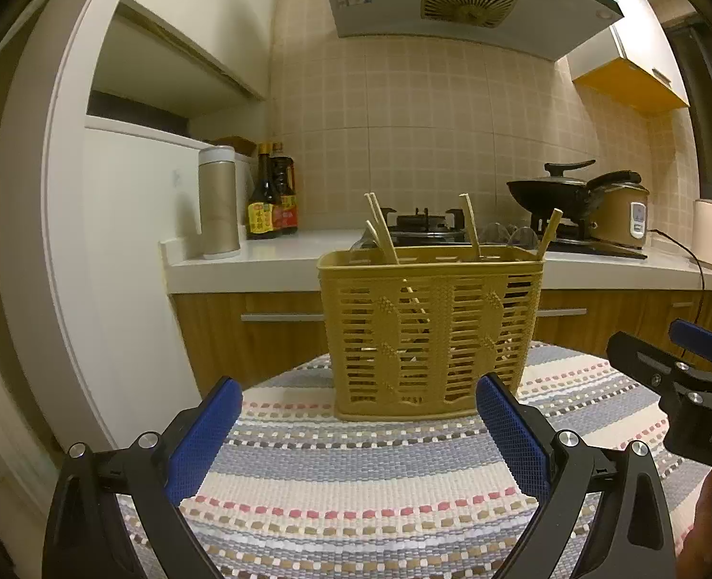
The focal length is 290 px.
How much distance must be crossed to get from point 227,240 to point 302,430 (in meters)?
0.363

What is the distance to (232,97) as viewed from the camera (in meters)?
0.778

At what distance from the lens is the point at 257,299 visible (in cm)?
45.2

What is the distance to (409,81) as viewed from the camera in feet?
2.734

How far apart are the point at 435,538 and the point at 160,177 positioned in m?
0.609

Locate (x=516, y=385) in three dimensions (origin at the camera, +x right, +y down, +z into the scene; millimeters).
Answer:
(153, 90, 239)

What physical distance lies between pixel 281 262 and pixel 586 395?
439 mm

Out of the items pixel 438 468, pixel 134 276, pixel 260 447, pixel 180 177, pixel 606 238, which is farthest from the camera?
pixel 606 238

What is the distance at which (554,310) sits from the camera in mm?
429

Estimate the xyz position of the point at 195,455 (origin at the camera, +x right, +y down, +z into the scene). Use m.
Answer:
(-0.048, 0.048, 0.067)

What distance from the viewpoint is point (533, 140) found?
85.0cm

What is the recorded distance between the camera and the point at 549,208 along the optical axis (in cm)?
64.1

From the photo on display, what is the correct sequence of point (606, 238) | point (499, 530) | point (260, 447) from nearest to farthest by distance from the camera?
point (499, 530)
point (260, 447)
point (606, 238)

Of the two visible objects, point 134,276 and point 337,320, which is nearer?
point 337,320

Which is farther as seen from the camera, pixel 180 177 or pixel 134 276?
pixel 180 177

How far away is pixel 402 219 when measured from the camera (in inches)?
27.72

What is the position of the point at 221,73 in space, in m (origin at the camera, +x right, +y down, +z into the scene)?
(-0.378, -0.607, 0.593)

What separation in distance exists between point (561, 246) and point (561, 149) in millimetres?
688

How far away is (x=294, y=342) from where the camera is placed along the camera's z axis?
47.4 cm

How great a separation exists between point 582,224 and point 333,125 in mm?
840

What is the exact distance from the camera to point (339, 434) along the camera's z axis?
0.237 metres

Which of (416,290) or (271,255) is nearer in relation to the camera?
(416,290)

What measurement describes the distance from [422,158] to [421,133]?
8.9 cm
